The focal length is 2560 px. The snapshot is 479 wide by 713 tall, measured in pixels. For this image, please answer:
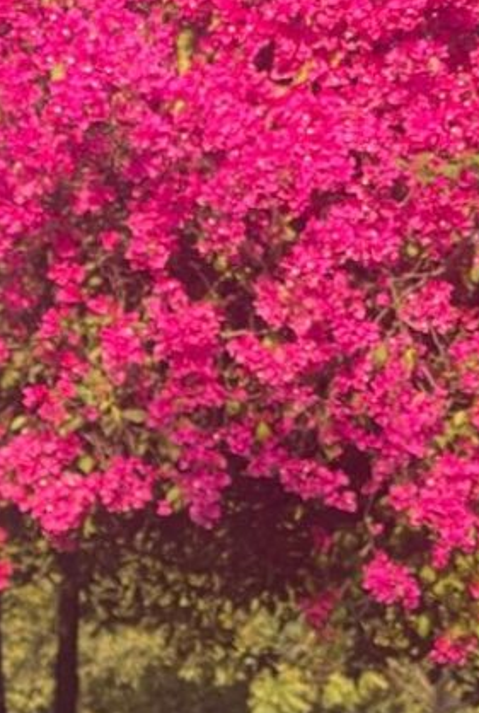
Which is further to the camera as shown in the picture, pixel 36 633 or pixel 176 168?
pixel 36 633

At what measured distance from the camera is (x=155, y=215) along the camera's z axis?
901cm

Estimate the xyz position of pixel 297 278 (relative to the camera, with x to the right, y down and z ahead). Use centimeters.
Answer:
(20, -27, 889)

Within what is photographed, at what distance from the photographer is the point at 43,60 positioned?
910 centimetres

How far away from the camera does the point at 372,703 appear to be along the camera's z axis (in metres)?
35.9

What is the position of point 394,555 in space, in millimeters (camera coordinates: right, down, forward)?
(614, 788, 10176)

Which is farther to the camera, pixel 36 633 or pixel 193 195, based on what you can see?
pixel 36 633

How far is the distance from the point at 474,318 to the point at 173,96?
52.5 inches

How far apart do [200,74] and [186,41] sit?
17cm

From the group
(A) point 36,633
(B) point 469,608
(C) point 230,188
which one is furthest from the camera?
(A) point 36,633

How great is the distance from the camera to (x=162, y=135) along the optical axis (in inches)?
348

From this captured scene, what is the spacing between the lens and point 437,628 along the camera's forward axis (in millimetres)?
11597

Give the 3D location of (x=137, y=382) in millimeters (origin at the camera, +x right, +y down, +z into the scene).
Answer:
(-363, 94, 9071)

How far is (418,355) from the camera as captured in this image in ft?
29.8

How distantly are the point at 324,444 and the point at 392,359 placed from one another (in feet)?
1.65

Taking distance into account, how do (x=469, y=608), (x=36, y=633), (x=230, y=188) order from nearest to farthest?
(x=230, y=188)
(x=469, y=608)
(x=36, y=633)

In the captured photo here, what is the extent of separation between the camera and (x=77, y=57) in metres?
8.92

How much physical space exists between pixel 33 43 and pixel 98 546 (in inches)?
158

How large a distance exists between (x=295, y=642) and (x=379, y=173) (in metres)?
12.1

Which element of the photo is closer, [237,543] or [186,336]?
[186,336]

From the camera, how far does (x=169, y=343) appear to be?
898cm

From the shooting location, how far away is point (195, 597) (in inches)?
599

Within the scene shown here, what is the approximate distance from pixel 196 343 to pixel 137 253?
0.38 m
